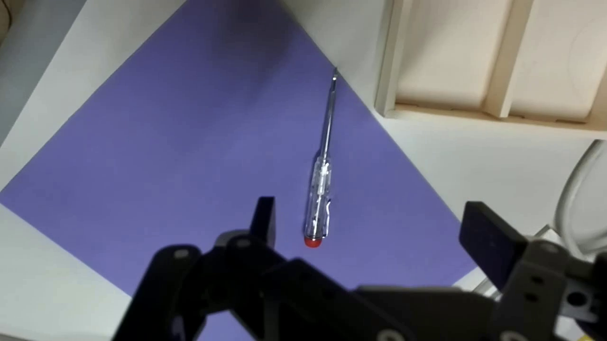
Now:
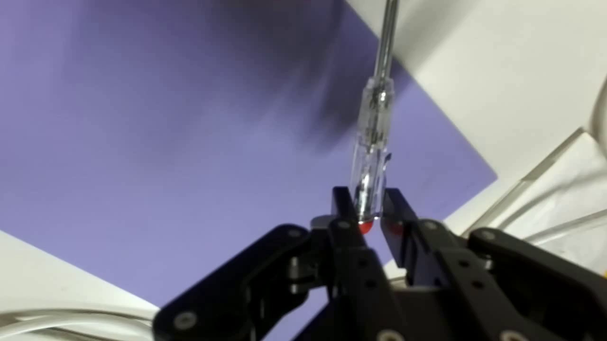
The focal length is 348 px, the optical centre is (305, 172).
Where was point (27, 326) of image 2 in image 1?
out of view
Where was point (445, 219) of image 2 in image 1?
hidden
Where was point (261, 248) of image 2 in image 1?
on the gripper
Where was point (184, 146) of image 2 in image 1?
hidden
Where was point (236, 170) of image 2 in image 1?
[291, 237]
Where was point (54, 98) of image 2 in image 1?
[171, 176]
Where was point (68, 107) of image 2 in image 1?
[180, 183]
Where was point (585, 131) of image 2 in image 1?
[551, 228]
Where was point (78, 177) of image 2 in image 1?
[171, 234]
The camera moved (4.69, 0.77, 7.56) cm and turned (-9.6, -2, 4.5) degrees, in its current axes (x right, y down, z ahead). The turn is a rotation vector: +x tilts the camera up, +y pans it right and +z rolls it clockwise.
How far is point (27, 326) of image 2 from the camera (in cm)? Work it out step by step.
Same point in image 1: out of view, so can't triangulate
Depth: about 27.6 cm
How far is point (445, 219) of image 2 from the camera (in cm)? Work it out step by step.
Same point in image 1: hidden, so can't triangulate
Depth: about 26.4 cm
